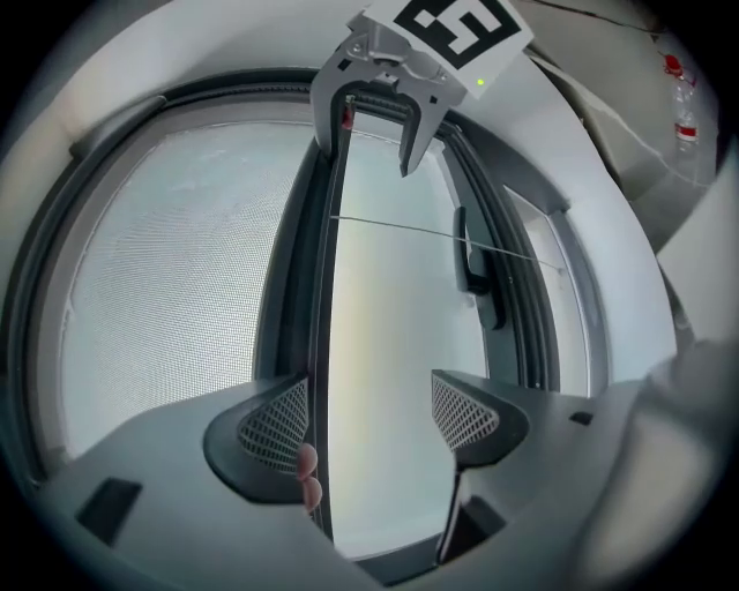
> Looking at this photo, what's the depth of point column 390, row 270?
22.0 cm or so.
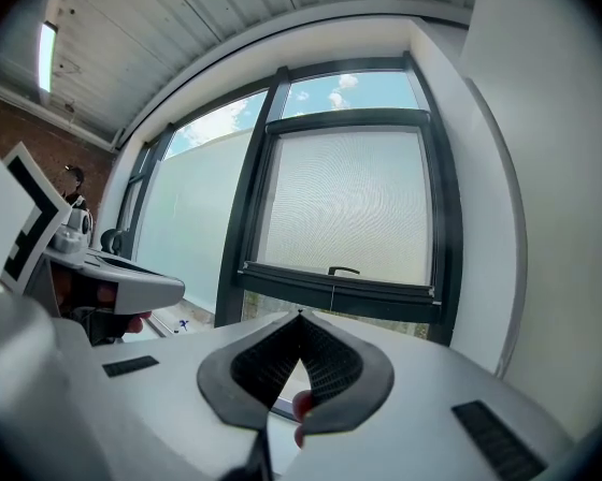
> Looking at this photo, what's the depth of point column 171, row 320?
101.7 cm or so.
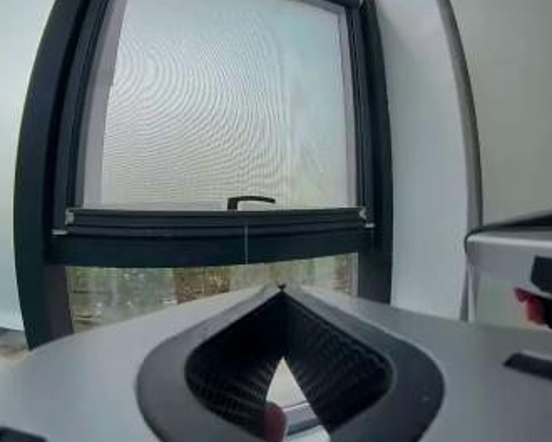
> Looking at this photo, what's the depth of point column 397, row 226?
72.2 cm or so.
